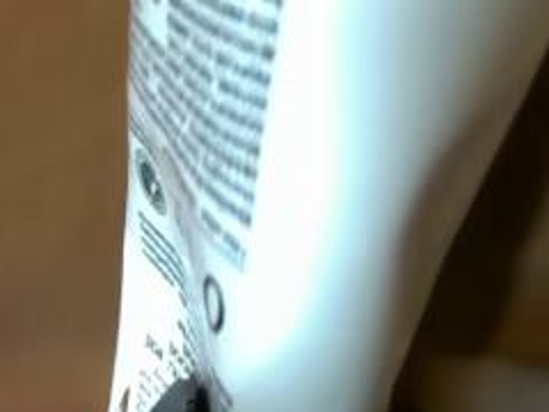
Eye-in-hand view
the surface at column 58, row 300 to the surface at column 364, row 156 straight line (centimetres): 9.2
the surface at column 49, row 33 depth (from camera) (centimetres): 12.9
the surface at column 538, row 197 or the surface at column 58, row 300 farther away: surface at column 58, row 300
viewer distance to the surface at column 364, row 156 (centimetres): 7.6
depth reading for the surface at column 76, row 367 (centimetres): 15.1
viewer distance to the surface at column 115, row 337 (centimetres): 14.2
